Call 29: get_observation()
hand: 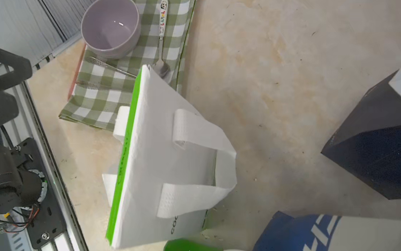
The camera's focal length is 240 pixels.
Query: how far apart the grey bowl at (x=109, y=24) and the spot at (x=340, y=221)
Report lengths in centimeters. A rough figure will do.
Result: 46 centimetres
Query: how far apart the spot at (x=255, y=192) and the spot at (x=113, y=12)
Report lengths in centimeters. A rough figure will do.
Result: 40 centimetres
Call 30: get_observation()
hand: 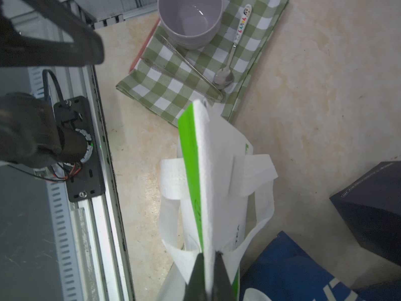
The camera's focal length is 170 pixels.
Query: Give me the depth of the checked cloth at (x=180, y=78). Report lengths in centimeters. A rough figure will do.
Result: 35 centimetres
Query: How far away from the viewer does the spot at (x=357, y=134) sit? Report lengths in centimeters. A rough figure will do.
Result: 30 centimetres
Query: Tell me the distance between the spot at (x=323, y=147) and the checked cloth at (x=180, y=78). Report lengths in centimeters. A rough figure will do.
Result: 30 centimetres
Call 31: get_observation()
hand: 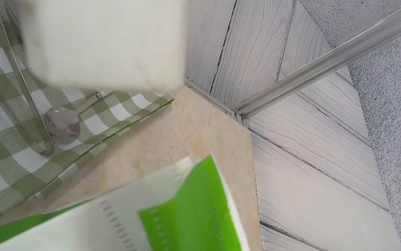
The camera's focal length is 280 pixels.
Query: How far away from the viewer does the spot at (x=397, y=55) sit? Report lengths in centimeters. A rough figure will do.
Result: 54 centimetres
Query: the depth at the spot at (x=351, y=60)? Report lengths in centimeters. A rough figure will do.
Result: 58 centimetres
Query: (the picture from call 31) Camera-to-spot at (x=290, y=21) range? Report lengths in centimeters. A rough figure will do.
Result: 53 centimetres
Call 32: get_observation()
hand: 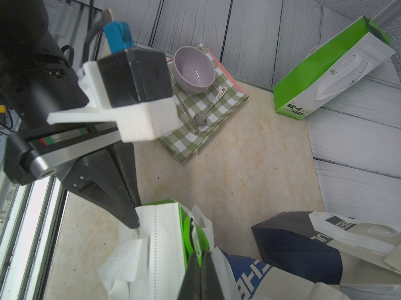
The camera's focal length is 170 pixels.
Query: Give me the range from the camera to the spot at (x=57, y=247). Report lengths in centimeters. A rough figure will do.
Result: 28 centimetres
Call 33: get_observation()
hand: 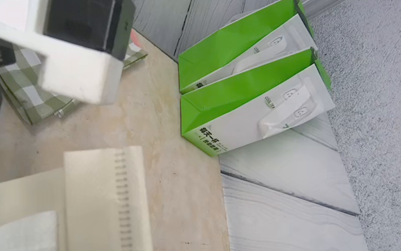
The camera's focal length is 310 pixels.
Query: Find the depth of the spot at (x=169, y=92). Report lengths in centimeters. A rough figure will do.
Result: 66 centimetres
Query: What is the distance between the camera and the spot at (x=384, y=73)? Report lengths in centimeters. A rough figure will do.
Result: 65 centimetres
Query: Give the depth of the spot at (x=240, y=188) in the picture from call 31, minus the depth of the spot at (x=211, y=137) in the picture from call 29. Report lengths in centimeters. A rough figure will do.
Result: 32 centimetres
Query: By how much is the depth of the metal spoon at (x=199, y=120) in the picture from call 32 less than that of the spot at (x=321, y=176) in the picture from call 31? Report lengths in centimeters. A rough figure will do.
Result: 11 centimetres
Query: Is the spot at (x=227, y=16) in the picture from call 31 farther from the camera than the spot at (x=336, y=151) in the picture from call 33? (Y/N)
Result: N
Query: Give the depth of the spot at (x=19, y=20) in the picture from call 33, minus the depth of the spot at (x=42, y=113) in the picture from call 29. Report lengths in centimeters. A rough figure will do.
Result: -33 centimetres
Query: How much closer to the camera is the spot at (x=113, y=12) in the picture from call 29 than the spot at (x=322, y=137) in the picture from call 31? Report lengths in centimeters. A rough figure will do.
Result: 12 centimetres
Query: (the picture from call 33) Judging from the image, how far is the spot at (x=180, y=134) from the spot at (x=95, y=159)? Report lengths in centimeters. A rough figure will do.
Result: 53 centimetres
